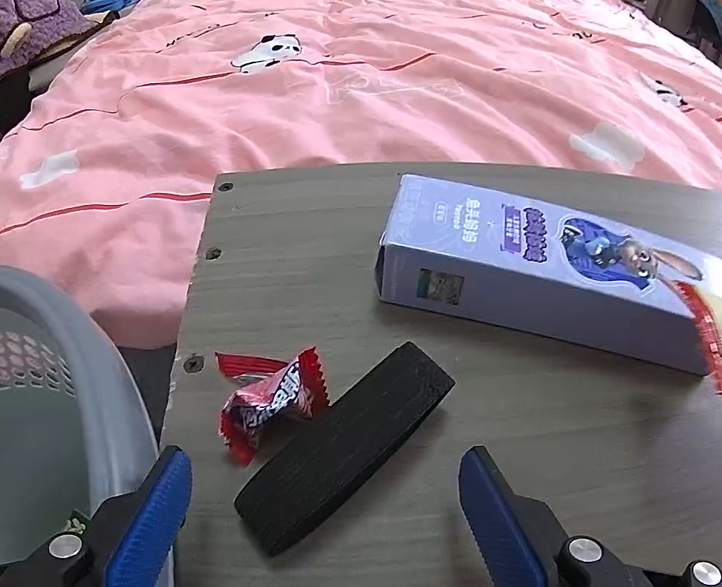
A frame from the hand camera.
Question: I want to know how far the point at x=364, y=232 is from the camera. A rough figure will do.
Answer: 20 cm

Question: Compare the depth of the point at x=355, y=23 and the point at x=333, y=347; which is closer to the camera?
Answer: The point at x=333, y=347

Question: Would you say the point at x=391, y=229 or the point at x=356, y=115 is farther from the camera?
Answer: The point at x=356, y=115

